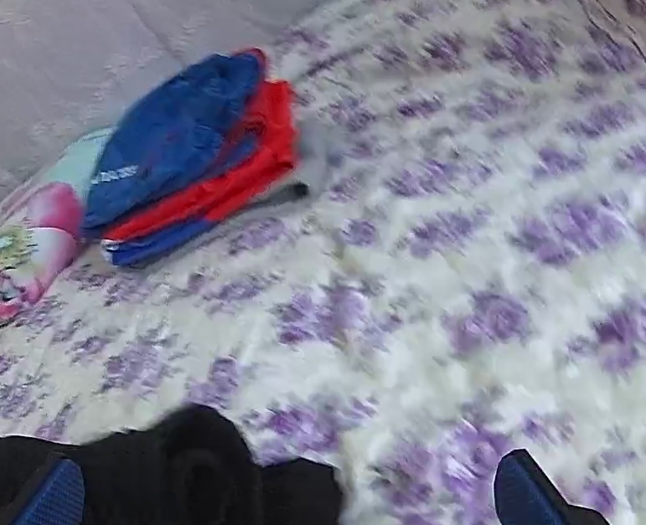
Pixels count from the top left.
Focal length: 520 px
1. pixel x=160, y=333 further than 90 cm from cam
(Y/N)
N
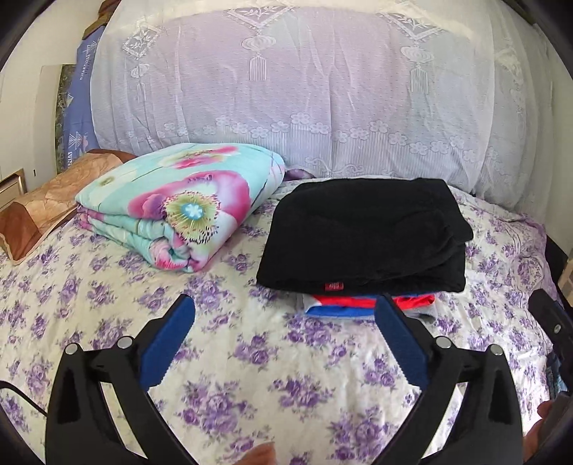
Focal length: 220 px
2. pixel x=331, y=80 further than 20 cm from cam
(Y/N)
Y
